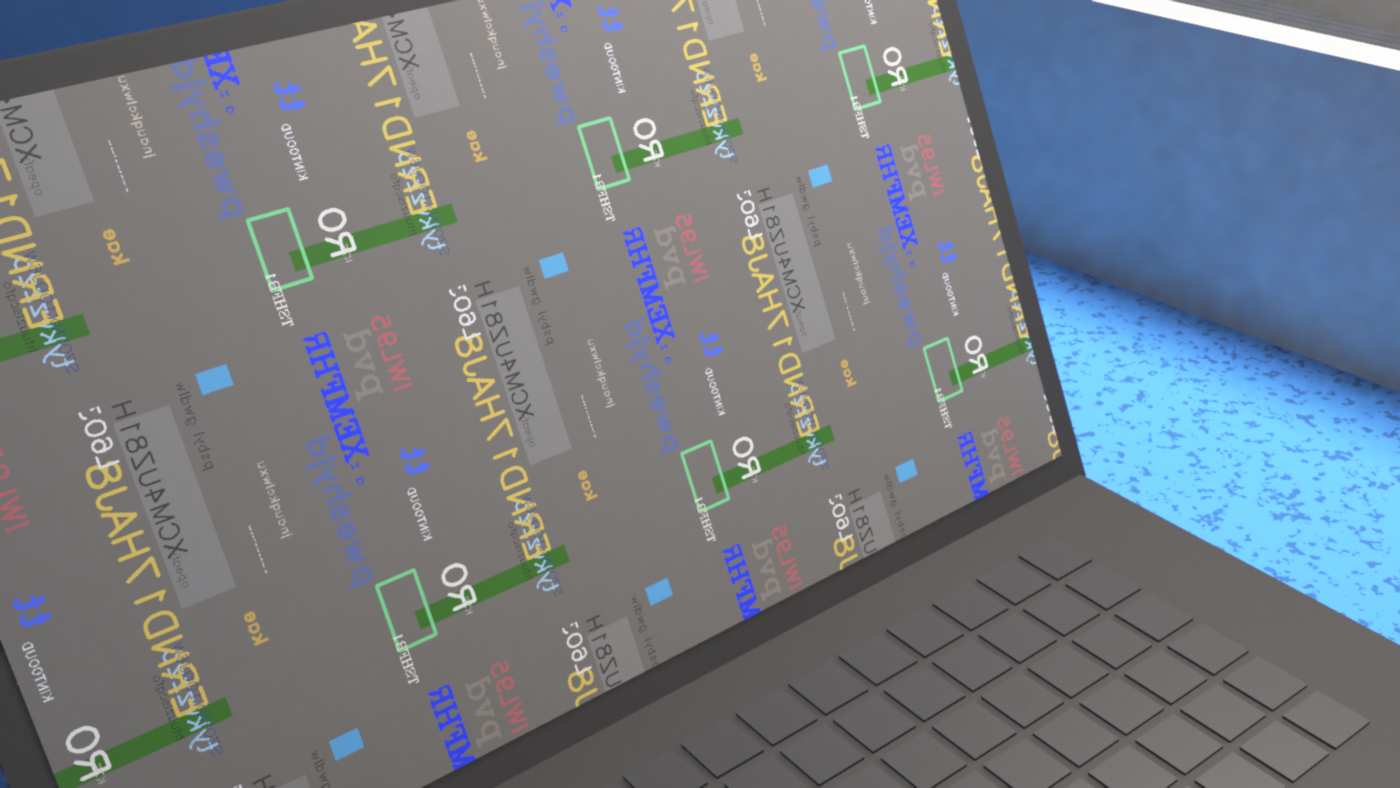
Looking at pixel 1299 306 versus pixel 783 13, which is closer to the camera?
pixel 783 13

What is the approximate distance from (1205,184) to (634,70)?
0.957ft

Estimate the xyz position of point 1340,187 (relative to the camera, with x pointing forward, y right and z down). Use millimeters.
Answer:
(563, 242, -78)

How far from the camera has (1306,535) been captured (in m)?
0.496

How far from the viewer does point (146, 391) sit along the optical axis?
1.146ft

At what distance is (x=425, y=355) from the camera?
38.6 cm

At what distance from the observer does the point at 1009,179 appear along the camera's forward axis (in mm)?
688

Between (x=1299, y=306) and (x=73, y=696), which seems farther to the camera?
(x=1299, y=306)

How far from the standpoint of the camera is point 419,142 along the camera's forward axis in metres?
0.387

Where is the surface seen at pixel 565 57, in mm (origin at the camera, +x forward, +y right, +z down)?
(410, -37, -93)

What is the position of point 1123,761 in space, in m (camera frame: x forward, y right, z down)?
(0.392, 0.111, 0.097)

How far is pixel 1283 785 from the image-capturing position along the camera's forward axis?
383 mm

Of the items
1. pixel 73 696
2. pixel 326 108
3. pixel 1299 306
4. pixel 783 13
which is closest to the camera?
pixel 73 696

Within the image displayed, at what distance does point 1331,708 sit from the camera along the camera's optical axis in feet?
1.333

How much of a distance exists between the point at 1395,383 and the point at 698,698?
322 mm

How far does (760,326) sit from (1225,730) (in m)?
0.170

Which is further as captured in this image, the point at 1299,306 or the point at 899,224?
the point at 1299,306

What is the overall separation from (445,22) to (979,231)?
19.1 cm

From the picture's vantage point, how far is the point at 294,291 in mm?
369

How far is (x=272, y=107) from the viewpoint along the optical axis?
0.367 metres

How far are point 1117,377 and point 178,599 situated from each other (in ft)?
1.243

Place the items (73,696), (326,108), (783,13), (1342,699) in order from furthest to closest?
(783,13), (1342,699), (326,108), (73,696)

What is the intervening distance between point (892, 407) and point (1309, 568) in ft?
0.480
